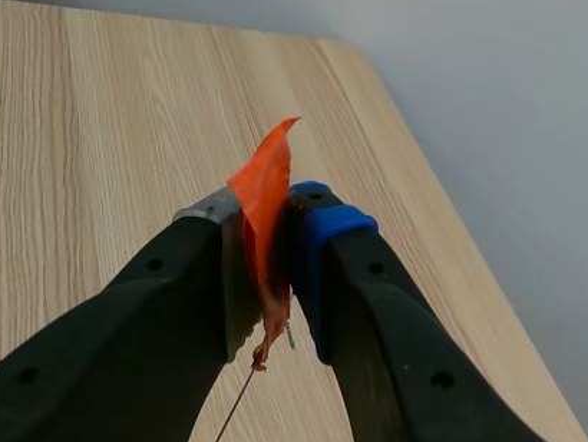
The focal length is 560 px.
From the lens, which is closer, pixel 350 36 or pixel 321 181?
pixel 321 181

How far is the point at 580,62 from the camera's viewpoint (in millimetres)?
723

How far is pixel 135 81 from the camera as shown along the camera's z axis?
0.60m

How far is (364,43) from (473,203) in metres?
0.34

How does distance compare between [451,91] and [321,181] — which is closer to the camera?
[321,181]

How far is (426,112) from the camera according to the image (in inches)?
33.31

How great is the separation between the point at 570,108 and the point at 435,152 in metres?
0.21

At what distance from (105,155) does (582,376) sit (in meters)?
1.09

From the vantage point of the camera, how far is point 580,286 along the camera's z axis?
992mm

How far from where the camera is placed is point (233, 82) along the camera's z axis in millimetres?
656

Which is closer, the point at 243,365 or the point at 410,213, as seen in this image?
the point at 243,365

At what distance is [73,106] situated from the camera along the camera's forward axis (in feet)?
1.81

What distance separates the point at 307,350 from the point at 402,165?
0.29 metres

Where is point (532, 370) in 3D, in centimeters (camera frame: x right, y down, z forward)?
(23.5, 14.8, 54.4)

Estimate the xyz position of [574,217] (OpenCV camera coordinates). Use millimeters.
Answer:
(462, -6, 893)

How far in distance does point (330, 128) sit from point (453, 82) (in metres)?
0.25

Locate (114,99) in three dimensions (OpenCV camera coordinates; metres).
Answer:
(-0.181, -0.123, 0.574)

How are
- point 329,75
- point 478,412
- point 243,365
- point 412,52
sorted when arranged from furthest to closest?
point 412,52 > point 329,75 > point 243,365 > point 478,412

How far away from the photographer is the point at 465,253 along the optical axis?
0.62 meters

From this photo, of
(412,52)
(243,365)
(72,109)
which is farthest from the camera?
(412,52)

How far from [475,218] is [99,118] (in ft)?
2.14

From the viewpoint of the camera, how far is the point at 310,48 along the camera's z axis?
0.76 meters

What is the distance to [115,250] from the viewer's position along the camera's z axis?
0.47m
